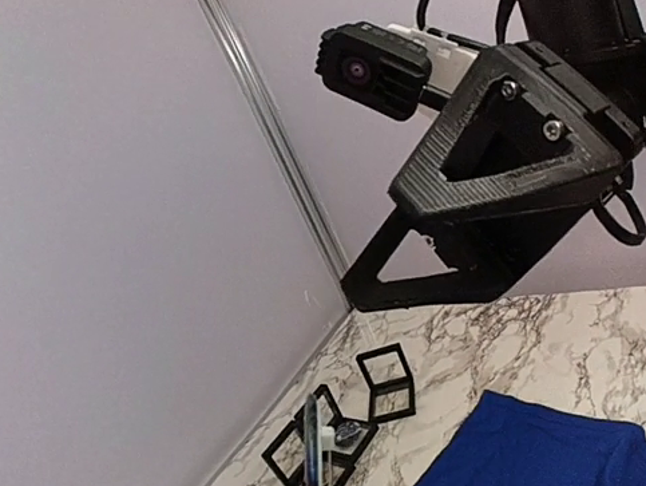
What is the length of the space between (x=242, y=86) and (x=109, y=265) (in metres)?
0.447

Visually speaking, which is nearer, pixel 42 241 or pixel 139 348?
pixel 42 241

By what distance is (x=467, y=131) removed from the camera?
13.9cm

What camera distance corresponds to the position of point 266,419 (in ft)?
2.375

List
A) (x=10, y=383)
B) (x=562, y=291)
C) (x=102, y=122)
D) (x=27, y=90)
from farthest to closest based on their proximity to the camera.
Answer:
(x=562, y=291), (x=102, y=122), (x=27, y=90), (x=10, y=383)

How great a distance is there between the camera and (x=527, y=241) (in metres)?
0.179

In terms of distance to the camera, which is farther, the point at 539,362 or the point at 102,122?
the point at 102,122

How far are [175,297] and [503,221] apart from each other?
58.2cm

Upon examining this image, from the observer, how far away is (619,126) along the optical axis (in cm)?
13.7

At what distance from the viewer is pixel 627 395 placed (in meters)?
0.442

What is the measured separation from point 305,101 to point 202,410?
0.580 m

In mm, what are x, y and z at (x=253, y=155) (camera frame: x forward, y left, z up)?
(846, 132, 167)

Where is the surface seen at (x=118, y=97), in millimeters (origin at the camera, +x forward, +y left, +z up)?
(636, 318, 233)

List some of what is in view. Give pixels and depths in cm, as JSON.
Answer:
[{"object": "brooch", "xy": [313, 442], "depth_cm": 8.9}]

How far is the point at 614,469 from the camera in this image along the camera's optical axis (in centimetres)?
35.5

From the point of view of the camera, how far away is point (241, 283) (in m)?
0.777

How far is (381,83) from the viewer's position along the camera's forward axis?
0.205 meters

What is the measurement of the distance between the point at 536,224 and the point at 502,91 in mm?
58
